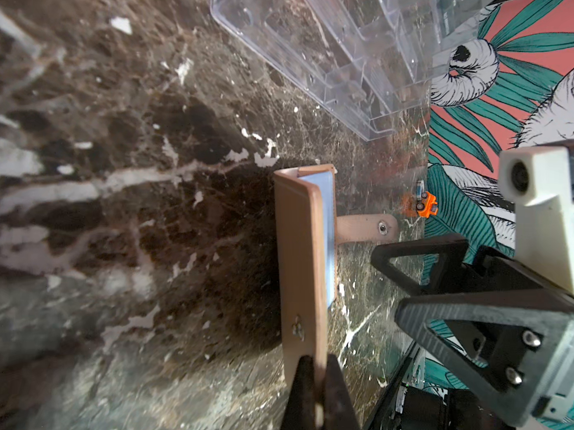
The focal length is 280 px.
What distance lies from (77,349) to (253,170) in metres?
0.094

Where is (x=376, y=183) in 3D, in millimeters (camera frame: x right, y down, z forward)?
(104, -35, 311)

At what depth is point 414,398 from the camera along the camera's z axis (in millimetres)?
388

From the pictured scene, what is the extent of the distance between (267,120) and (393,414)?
41.4 centimetres

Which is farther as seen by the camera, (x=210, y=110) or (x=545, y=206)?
(x=545, y=206)

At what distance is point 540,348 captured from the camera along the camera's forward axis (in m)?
0.122

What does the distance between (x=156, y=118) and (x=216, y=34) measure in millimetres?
48

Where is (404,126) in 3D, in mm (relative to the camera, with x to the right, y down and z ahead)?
(182, -128, 407)

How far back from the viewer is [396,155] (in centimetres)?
38.2

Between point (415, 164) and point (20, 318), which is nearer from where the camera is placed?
point (20, 318)

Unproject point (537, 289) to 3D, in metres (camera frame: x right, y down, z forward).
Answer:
(0.134, 0.037, 0.134)

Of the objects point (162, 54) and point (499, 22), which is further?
point (499, 22)

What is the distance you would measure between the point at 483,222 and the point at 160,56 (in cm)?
70.6

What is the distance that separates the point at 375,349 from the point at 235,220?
11.24 inches

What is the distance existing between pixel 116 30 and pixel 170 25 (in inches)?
0.82

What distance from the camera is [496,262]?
0.178m

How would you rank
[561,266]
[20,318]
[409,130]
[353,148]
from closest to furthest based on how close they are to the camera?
[20,318] → [561,266] → [353,148] → [409,130]

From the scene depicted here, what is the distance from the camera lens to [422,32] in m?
0.210

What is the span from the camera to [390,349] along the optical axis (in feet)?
1.303

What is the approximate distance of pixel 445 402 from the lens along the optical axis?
1.230 feet

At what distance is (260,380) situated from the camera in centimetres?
15.9

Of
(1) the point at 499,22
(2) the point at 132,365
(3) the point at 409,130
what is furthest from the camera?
(1) the point at 499,22

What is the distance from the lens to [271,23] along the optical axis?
0.153 m
